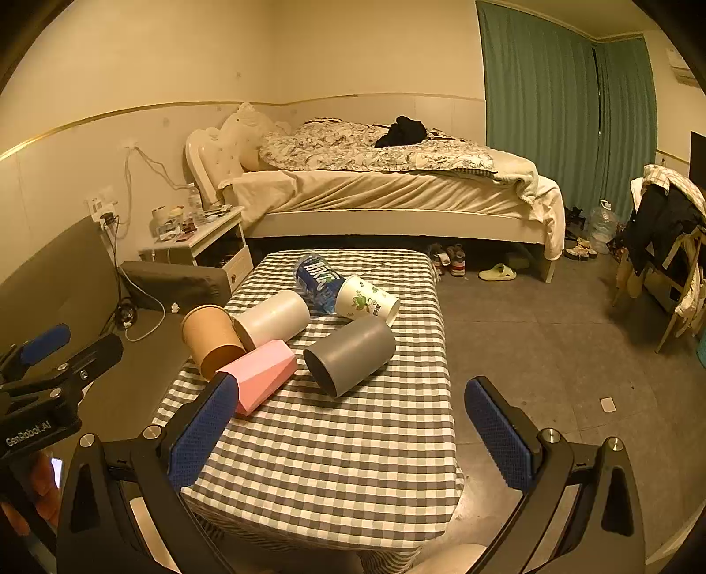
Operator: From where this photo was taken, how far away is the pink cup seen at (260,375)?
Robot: approx. 29.8 cm
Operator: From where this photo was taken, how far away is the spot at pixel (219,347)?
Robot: approx. 31.1 cm
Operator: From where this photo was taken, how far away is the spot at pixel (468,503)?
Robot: approx. 53.9 cm
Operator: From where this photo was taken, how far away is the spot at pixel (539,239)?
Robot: approx. 120.7 cm
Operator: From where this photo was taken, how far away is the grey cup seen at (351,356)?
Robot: approx. 30.5 cm
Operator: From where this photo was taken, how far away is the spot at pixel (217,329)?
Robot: approx. 33.3 cm
